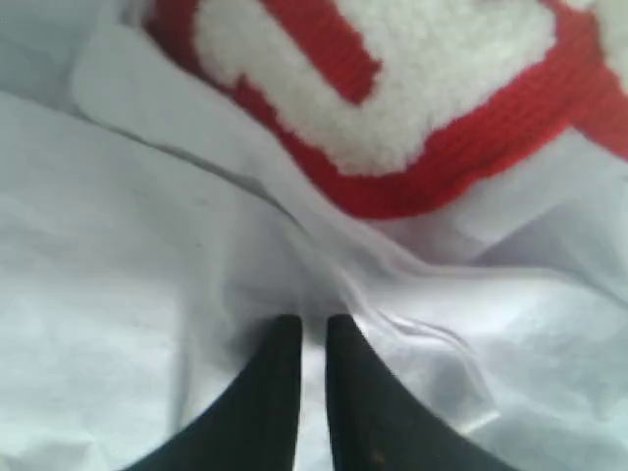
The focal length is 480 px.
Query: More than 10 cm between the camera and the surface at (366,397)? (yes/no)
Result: no
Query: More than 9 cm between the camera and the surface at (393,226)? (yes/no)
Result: yes
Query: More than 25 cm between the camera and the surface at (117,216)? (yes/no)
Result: no
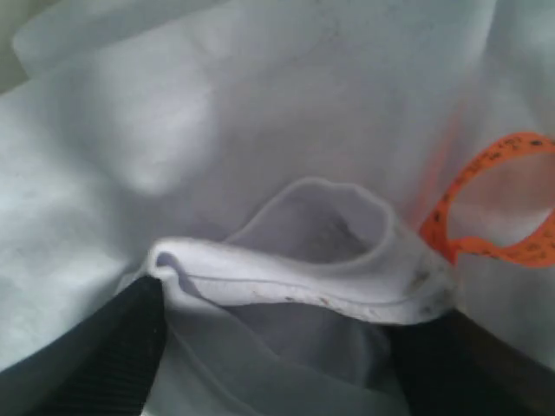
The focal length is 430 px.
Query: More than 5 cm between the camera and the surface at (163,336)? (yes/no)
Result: yes
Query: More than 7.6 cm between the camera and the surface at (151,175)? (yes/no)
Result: yes
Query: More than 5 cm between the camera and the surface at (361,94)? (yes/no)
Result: yes
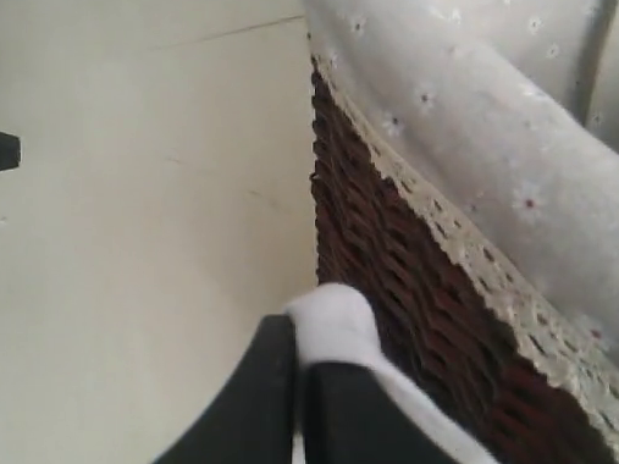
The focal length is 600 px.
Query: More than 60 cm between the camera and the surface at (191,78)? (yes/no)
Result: yes
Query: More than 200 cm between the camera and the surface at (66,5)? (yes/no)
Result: no
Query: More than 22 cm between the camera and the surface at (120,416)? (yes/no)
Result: yes
